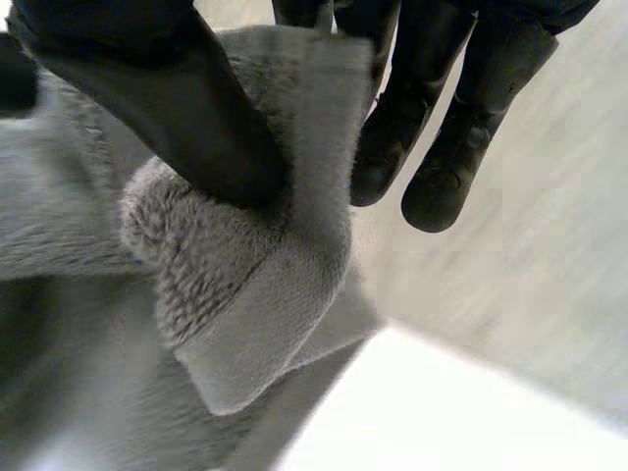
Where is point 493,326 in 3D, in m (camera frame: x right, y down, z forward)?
(0.285, 0.147, 0.600)

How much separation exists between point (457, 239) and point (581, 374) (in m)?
0.256

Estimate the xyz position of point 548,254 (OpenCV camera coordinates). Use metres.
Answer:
(0.350, 0.033, 0.565)

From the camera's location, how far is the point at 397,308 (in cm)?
66.4

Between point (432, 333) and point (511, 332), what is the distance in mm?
119

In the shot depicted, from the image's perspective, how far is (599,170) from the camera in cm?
53.5

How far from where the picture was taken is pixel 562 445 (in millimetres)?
492

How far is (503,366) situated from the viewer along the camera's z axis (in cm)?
59.5

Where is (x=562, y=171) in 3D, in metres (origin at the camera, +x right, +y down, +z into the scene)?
(0.364, -0.088, 0.554)

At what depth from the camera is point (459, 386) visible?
1.861 feet

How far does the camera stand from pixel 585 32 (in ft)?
1.755

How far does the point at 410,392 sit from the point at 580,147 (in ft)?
1.371

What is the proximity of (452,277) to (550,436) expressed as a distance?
0.246 metres

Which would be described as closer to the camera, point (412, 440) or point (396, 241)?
point (412, 440)

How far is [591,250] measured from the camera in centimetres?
54.2

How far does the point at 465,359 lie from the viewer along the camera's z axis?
619mm

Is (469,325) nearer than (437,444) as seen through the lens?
No

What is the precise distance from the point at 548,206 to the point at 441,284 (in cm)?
19.5

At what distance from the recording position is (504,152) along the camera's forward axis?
1.921 feet

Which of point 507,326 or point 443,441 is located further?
point 507,326

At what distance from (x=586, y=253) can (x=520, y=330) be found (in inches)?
5.70
